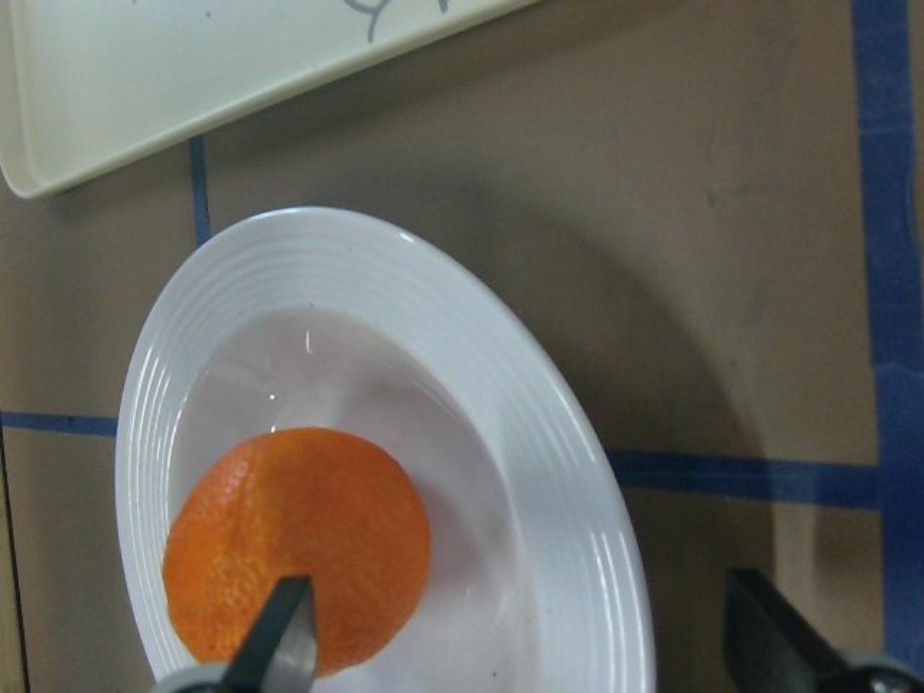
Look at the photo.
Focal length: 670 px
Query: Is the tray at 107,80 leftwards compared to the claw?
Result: Yes.
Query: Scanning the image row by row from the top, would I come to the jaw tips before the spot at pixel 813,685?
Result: Yes.
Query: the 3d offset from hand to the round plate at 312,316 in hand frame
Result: Left 5.9 cm; up 6.1 cm; forward 5.5 cm.
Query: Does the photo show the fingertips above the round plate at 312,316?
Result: No.
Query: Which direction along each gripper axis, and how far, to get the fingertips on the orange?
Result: Left 5.0 cm; up 1.4 cm; forward 1.9 cm.
